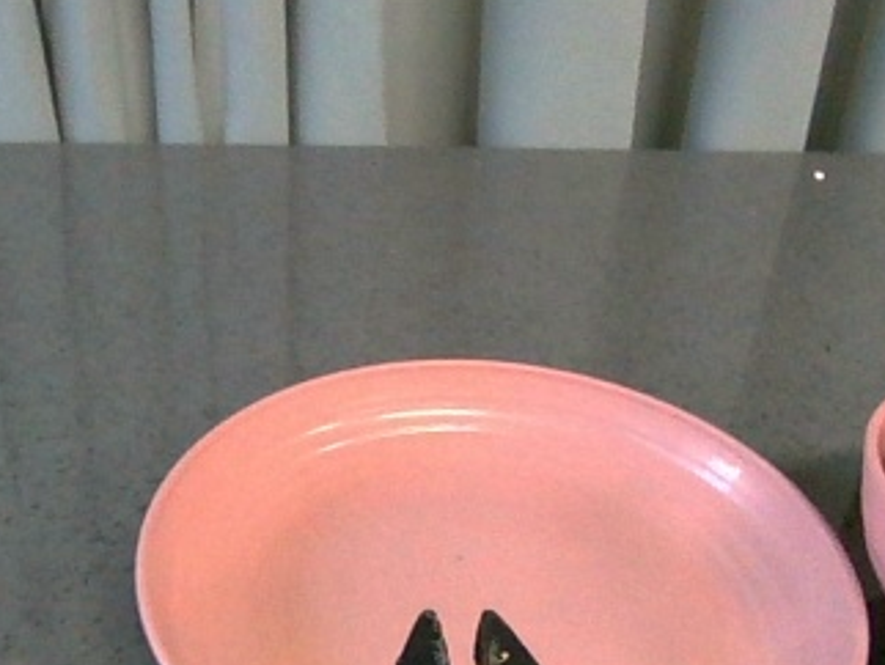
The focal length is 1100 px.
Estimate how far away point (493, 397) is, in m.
0.384
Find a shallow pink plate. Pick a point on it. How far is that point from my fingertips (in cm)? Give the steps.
Where the fingertips would meet: at (433, 629), depth ≈ 10.2 cm
Shallow pink plate: at (663, 572), depth ≈ 32.8 cm
Forward = object depth - fingertip depth = 32.8 - 10.2 = 22.6 cm
Right of the fingertips ≈ 8.9 cm
Down from the fingertips ≈ 3.1 cm
Total distance = sqrt(forward^2 + right^2 + down^2) = sqrt(22.6^2 + 8.9^2 + 3.1^2) = 24.5 cm
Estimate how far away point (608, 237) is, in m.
0.574
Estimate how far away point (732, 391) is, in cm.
43.9
